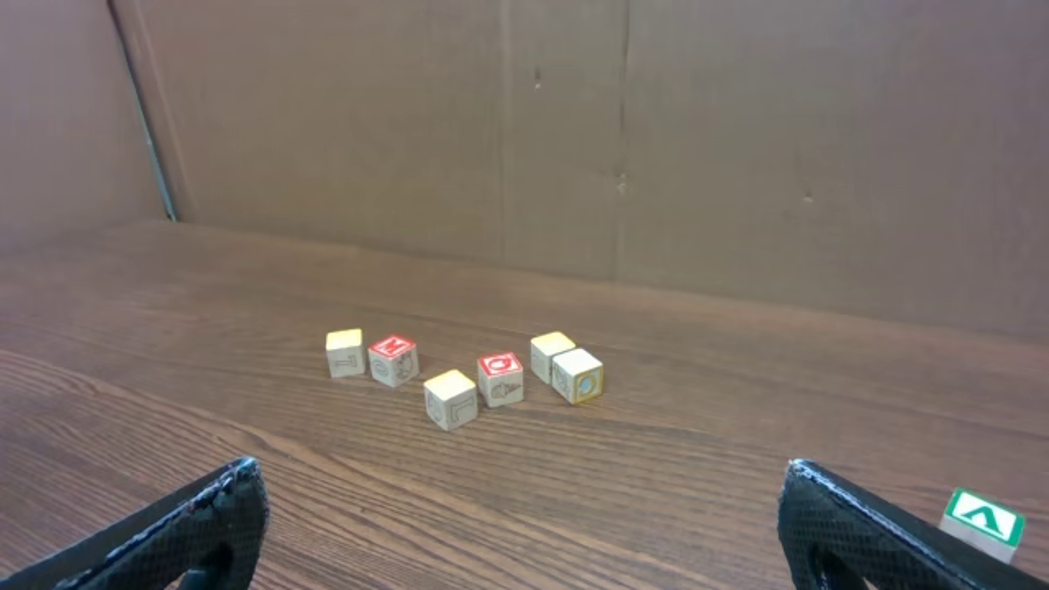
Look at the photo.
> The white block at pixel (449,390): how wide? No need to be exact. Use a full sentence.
The span of the white block at pixel (449,390) from edge to edge is 39mm.
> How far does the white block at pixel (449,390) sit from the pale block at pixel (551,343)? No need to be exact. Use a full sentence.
Between the pale block at pixel (551,343) and the white block at pixel (449,390), the distance is 104mm.
